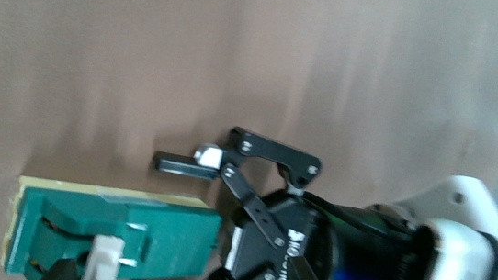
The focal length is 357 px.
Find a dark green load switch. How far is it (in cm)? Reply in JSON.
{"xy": [172, 235], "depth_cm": 21.2}
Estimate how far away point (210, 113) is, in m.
0.246
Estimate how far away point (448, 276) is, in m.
0.167
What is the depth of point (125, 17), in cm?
20.0
